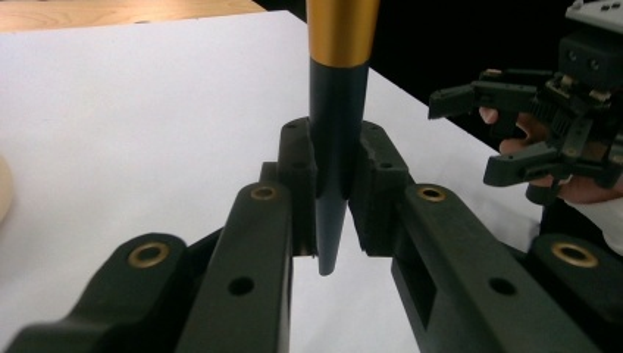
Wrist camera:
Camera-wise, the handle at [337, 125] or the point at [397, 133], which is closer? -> handle at [337, 125]
